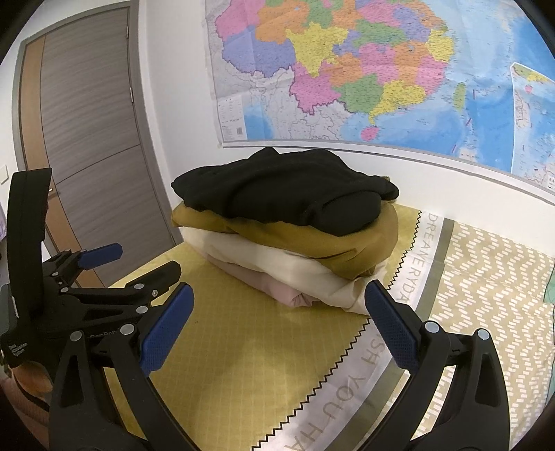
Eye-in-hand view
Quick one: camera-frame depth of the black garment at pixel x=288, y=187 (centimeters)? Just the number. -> 23.0
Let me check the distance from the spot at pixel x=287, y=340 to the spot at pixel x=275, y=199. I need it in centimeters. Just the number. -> 16.1
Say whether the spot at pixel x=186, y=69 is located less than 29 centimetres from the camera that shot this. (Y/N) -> N.
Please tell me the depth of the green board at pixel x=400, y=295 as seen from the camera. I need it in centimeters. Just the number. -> No green board in view.
